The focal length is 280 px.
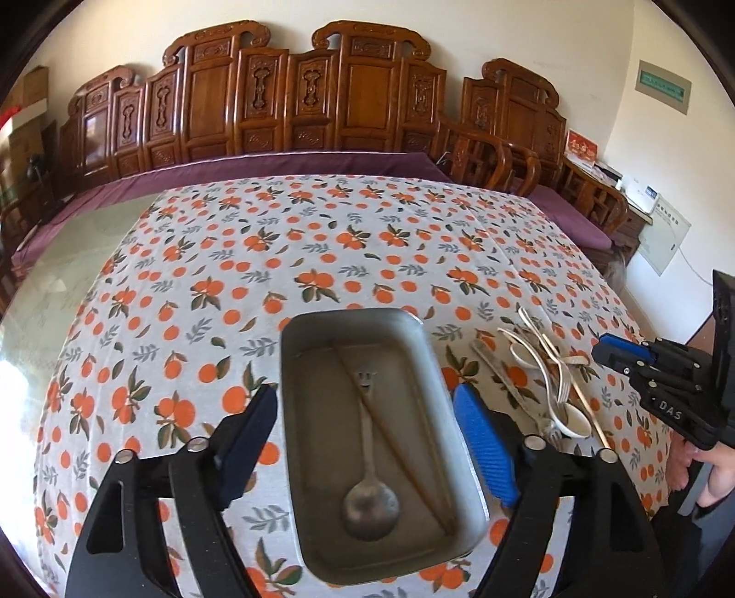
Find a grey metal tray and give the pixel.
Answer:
(294, 368)

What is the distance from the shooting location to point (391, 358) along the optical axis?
277 millimetres

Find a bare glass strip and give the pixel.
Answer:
[60, 267]

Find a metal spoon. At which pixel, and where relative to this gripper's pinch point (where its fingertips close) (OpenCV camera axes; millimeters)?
[370, 502], offset (3, 110, 52)

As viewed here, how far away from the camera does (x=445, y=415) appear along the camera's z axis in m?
0.204

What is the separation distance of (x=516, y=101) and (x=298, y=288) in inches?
59.21

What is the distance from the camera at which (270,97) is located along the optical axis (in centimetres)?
88.4

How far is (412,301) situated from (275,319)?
161 mm

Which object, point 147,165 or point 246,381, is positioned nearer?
point 246,381

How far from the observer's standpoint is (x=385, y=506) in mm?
180

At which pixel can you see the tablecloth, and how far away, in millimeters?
[322,239], 404 millimeters

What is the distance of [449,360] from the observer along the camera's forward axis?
287 mm

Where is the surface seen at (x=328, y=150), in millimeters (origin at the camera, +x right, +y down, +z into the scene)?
(-169, -707, 1077)

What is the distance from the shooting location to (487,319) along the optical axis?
1.099 feet

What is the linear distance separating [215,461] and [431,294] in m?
0.319

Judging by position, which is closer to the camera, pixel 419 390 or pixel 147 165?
pixel 419 390

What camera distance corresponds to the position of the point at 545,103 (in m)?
0.988

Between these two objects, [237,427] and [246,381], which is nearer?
[237,427]

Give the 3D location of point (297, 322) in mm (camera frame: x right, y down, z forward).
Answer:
(-59, 8, 236)

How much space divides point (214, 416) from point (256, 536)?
112mm

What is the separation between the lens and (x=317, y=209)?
1.524 ft
